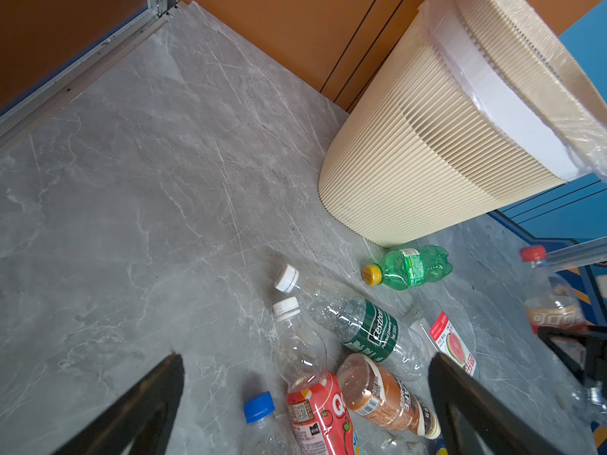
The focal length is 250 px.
Report the depth value at the spot at column 596, row 336. Reply in plain English. -> Measured from the camera, the spot at column 596, row 336 is 32.0 cm away.
What's the z-distance of the spot at column 429, row 247 from the camera? Reply in plain English. -> The spot at column 429, row 247 has a depth from the camera of 44.1 cm.
How do the spot at column 516, row 360 and the spot at column 394, row 52 compare, which is closer to the camera? Reply in plain English. -> Weighing the spot at column 516, row 360 against the spot at column 394, row 52 for camera distance, the nearer is the spot at column 394, row 52.
Distance from camera to the spot at column 225, row 239: does it exceed 10 cm? -> Yes.
The spot at column 104, row 96: less than 50 cm from camera? -> Yes.
